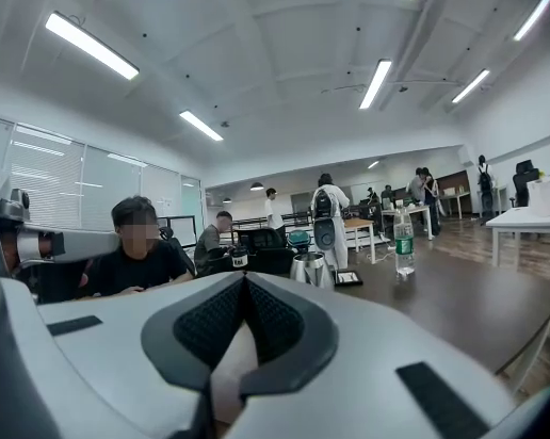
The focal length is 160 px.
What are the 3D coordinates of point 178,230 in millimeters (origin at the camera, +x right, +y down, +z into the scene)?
(-1283, 182, 1945)

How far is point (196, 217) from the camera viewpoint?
3.864 metres

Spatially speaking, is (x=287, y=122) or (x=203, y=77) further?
(x=287, y=122)

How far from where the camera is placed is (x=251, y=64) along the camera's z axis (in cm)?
207.7

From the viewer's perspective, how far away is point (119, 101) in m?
1.672

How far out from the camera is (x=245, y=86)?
2.601 m

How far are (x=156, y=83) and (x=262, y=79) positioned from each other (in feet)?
6.770

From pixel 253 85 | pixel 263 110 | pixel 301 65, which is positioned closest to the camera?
pixel 301 65

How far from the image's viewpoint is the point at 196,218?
3857mm

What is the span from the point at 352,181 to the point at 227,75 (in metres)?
5.459

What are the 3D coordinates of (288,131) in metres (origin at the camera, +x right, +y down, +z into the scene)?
(0.419, -2.370, 4.018)

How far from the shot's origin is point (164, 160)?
114.95 inches

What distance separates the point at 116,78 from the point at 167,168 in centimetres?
209.6

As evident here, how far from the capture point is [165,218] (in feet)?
6.165

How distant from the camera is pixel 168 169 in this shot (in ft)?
9.893

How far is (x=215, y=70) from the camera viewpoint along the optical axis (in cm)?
201.2

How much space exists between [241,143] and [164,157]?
2175 millimetres

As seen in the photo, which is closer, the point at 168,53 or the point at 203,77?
the point at 168,53

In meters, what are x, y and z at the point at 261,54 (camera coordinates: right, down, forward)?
(-0.118, -2.772, 1.912)

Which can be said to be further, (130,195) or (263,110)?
(263,110)

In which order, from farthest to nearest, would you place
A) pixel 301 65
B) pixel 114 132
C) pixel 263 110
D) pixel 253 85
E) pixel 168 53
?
1. pixel 263 110
2. pixel 253 85
3. pixel 301 65
4. pixel 114 132
5. pixel 168 53

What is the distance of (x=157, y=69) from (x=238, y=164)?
3016mm

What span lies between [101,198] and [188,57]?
2655 millimetres
